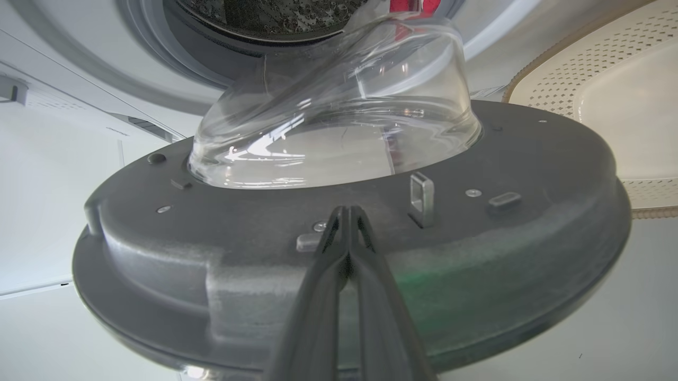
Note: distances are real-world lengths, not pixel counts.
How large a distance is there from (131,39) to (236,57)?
13.1 centimetres

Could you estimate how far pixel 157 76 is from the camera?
304 millimetres

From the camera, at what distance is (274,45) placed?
1.253 ft

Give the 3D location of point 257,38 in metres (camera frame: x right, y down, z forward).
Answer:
(-0.116, -0.241, 0.369)

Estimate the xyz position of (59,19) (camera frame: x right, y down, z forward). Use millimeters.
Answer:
(-212, -144, 185)

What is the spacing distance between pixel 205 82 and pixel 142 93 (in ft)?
0.256

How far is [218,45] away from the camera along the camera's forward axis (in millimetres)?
330

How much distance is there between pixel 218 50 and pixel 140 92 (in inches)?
4.35

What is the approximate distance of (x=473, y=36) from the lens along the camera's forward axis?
0.916 feet

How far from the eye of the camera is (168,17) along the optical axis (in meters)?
0.252

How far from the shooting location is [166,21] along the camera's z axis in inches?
9.82

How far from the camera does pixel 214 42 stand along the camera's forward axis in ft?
1.065

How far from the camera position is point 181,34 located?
273 millimetres

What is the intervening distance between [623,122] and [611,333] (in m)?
0.339

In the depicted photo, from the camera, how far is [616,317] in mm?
403

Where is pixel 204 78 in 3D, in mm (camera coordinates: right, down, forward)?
(-168, -162, 325)

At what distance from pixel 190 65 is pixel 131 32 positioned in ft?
0.223
